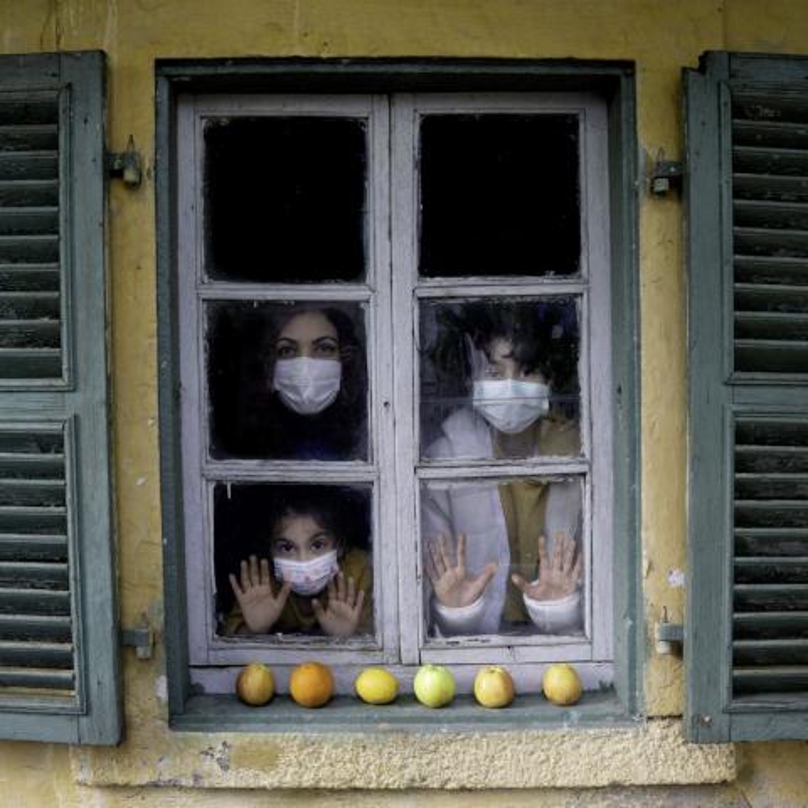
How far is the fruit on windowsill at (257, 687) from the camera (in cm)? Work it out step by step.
Opposite edges: (255, 663), (255, 706)
True span ~ 11.9 cm
Span in pixels = 706 - 663 = 43 px
Focal length ~ 1020 px
Distance from the camera = focal length * true span / span in pixels = 1020 * 11.9 / 43 = 282.3 cm
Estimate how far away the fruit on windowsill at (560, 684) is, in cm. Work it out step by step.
Opposite edges: (562, 663), (562, 706)
True span ~ 11.6 cm
Span in pixels = 706 - 663 = 43 px
Distance from the camera = focal length * true span / span in pixels = 1020 * 11.6 / 43 = 275.2 cm
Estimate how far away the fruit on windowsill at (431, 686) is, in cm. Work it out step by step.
Opposite edges: (433, 665), (433, 708)
True span ~ 11.7 cm
Span in pixels = 708 - 665 = 43 px
Distance from the camera = focal length * true span / span in pixels = 1020 * 11.7 / 43 = 277.5 cm
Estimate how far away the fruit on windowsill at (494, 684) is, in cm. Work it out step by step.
Opposite edges: (494, 666), (494, 708)
True span ~ 11.5 cm
Span in pixels = 708 - 666 = 42 px
Distance from the camera = focal length * true span / span in pixels = 1020 * 11.5 / 42 = 279.3 cm
